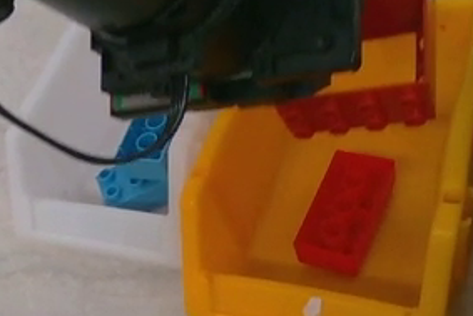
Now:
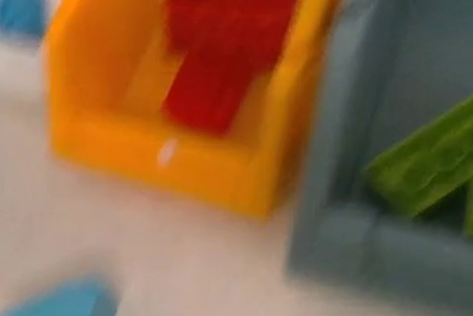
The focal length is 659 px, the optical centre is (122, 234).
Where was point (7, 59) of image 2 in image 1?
[123, 224]
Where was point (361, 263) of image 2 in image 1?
out of view
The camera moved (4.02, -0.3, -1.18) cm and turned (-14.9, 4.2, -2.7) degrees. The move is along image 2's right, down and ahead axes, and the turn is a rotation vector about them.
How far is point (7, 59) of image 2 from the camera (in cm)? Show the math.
Match in image 1: (123, 224)
Lens distortion: small
With the camera's turn undone = (123, 224) rotated by (14.9, -4.2, 2.7) degrees = (78, 47)
Disparity in x = 78 - 7 = 71 px
Pixels from centre = 78 - 122 = -44 px
Depth = (focal length * move right - pixels from centre * move ahead) / disparity = (659 * 4.02 - (-44) * (-1.18)) / 71 = (2649.18 - 51.92) / 71 = 2597.26 / 71 = 36.6 cm
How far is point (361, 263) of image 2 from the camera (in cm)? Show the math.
Match in image 1: out of view, so can't triangulate
Depth by eye ~ 24.8 cm
